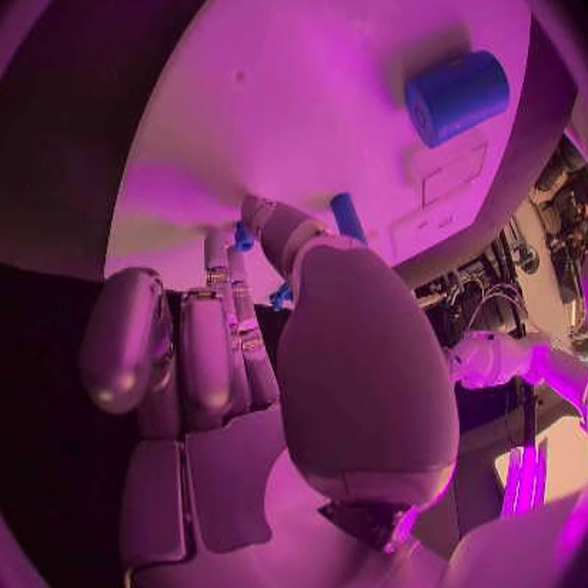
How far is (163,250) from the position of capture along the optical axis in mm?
127

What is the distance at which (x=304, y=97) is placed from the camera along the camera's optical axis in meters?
0.074

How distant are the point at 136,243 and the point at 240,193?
0.081 m

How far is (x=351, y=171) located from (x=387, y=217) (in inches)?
3.42

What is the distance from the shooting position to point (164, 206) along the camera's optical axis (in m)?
0.094

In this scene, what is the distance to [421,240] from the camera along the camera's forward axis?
0.257 meters

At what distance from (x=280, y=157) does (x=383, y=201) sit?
110 mm

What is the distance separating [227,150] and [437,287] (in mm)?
1847

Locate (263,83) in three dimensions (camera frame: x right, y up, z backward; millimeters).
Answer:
(-12, 71, -62)

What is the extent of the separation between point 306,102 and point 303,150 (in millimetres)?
26

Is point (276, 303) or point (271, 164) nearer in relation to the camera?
point (271, 164)

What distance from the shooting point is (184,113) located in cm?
5.9

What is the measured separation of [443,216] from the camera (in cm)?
20.2

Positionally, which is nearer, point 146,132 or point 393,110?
point 146,132

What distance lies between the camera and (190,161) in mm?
80

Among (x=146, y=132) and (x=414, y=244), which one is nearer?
(x=146, y=132)

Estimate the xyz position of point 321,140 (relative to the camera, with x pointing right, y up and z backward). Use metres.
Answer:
(0.017, 0.071, -0.098)

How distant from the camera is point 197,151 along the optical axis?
77 millimetres

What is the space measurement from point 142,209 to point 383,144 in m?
0.156

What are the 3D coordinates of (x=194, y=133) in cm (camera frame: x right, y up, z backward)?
(-4.4, 5.9, -6.9)

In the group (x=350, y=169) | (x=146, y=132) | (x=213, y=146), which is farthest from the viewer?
(x=350, y=169)

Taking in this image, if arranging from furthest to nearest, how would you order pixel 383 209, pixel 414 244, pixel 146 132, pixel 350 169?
pixel 414 244, pixel 383 209, pixel 350 169, pixel 146 132

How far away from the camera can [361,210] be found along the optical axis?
0.167m
